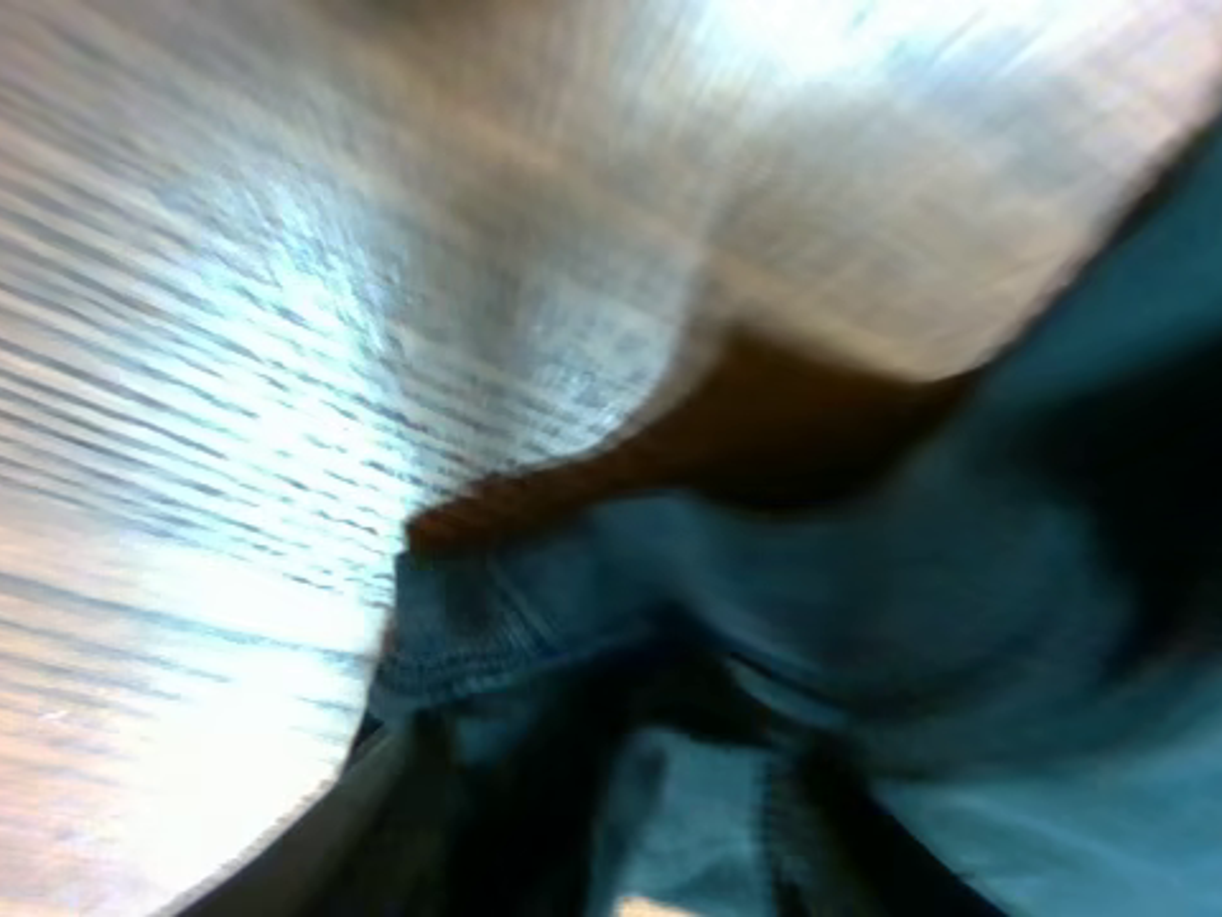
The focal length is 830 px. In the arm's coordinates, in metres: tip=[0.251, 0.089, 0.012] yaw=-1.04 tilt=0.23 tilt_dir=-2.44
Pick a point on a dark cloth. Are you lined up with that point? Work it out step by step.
Dark cloth: at (1042, 673)
Going straight down, the gripper lands at: (599, 646)
Error right in the picture: about 0.055 m
Error up in the picture: about 0.001 m
Picture right, in the arm's axes = (cos(yaw), sin(yaw)) = (cos(-1.04), sin(-1.04)) = (0.506, -0.862)
Picture up, in the arm's axes = (-sin(yaw), cos(yaw)) = (0.862, 0.506)
Move = error right * picture right + error up * picture up = 0.055 * (0.506, -0.862) + 0.001 * (0.862, 0.506) = (0.029, -0.047) m
Target = tip + move = (0.251, 0.089) + (0.029, -0.047) = (0.280, 0.042) m
Length of the move = sqrt(0.029^2 + (-0.047)^2) = 0.055 m
Lined up (within 0.02 m)? 0.055 >= 0.02, so no
